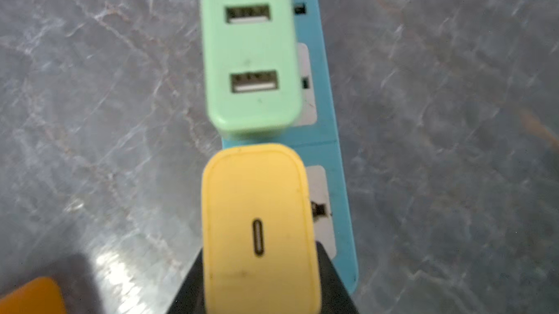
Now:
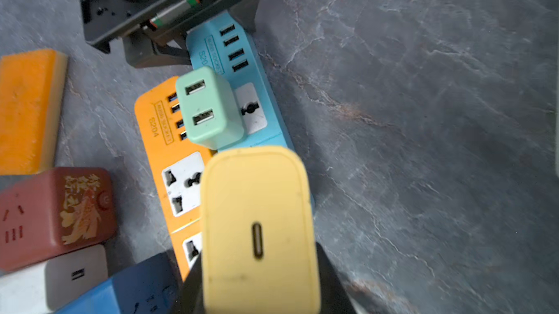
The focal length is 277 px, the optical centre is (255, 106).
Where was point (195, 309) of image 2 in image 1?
on the gripper
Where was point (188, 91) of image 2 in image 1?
moved
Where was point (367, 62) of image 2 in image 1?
hidden
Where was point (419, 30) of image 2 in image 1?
[398, 233]
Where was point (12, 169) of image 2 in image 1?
out of view
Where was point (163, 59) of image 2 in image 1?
moved
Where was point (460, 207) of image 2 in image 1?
out of view
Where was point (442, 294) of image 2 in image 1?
out of view
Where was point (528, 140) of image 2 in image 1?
out of view
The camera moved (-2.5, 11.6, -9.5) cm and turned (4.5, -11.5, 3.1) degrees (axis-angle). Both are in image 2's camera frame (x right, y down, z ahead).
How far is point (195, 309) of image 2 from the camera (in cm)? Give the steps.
In image 1: it moves with the camera, so can't triangulate
Depth ≈ 6.9 cm
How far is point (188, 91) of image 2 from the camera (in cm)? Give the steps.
In image 1: it moved, so can't triangulate
Depth ≈ 16.5 cm
